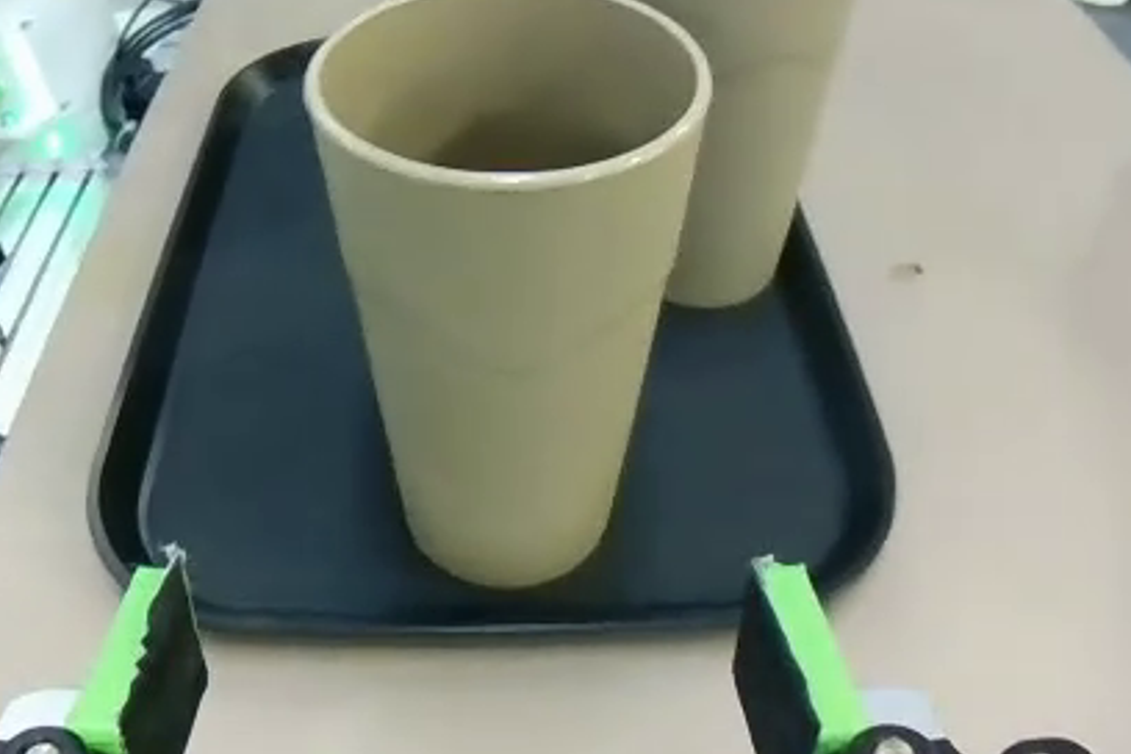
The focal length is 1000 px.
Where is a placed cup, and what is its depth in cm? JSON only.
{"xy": [505, 123], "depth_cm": 26.3}
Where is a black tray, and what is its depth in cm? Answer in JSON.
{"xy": [248, 456], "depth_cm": 33.7}
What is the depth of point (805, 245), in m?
0.378
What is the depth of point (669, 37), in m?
0.220
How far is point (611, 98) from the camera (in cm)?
24.5
